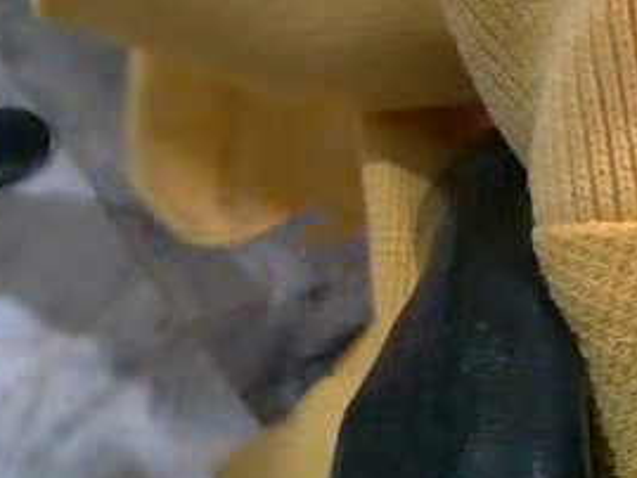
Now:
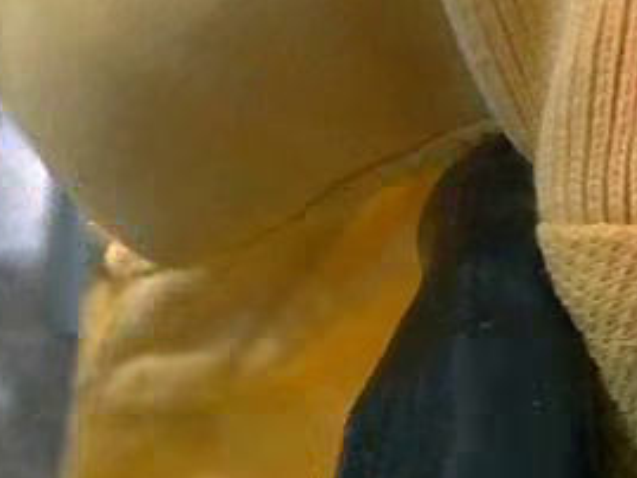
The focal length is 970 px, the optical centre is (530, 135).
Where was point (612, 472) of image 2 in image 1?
on the gripper
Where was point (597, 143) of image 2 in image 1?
moved
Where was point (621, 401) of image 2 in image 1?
moved
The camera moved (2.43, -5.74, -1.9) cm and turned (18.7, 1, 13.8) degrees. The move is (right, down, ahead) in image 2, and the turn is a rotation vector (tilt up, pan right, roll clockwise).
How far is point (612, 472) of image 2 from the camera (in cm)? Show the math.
Match in image 1: it moves with the camera, so can't triangulate
Estimated depth ≈ 6.3 cm
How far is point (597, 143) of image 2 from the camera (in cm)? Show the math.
Match in image 1: it moved, so can't triangulate
Estimated depth ≈ 6.5 cm
